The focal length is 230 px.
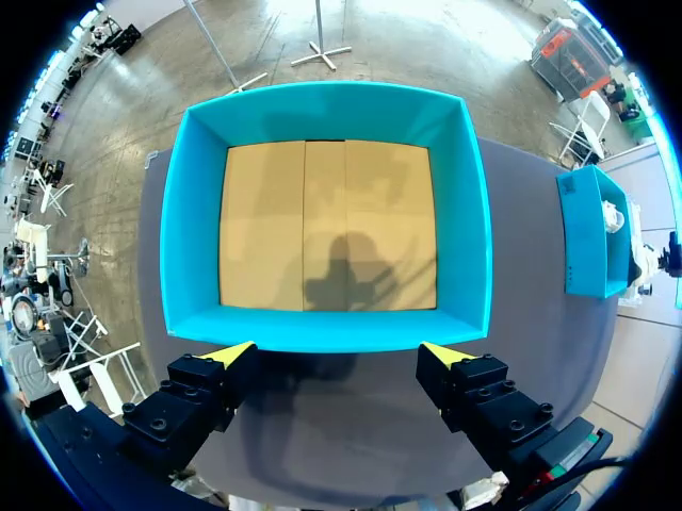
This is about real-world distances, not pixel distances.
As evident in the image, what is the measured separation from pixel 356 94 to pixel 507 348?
1.721 ft

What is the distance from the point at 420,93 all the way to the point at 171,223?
34.2 cm

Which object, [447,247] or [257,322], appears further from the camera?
[447,247]

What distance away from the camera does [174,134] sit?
1.019 m

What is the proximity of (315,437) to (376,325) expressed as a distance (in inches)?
11.48

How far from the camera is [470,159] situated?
216mm

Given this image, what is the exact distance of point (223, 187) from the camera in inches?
13.21

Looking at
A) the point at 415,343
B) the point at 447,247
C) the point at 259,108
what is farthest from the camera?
the point at 447,247

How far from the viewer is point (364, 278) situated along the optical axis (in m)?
0.339

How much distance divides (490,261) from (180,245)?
368 mm

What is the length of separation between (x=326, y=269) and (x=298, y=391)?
0.220 metres

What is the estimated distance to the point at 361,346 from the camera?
0.679ft

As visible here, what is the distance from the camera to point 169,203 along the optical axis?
20.8cm

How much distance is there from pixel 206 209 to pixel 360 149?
10.36 inches

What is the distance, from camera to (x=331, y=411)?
34.3cm

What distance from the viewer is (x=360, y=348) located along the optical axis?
207 millimetres

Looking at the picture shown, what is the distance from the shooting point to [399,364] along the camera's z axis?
13.54 inches

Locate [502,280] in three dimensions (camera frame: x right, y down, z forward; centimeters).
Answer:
(31.0, 3.7, 34.5)

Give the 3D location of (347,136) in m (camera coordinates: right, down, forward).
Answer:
(0.015, -0.203, 0.330)

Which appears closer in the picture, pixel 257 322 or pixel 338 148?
pixel 257 322

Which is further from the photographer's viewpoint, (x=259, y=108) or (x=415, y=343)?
(x=259, y=108)

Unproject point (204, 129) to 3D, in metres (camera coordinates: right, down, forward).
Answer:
(-0.202, -0.198, 0.251)

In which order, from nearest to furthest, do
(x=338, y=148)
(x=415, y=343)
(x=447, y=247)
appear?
(x=415, y=343) → (x=447, y=247) → (x=338, y=148)
